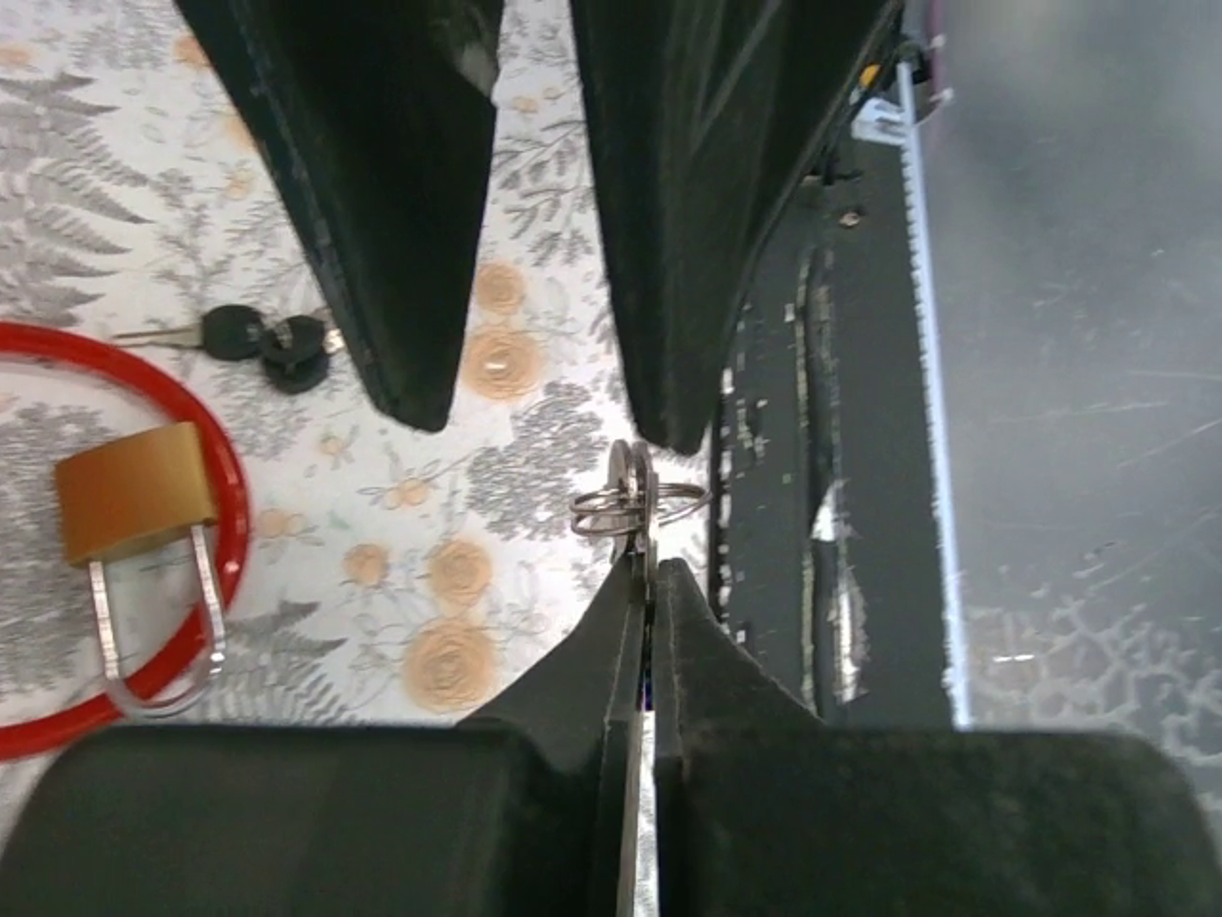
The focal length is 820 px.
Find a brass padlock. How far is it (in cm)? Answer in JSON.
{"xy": [134, 488], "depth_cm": 32.3}
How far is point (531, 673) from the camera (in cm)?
9.2
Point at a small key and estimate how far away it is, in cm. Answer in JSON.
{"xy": [224, 335], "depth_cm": 36.8}
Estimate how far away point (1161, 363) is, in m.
0.514
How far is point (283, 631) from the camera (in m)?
0.339
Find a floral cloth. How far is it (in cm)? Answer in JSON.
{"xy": [67, 205], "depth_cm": 37.5}
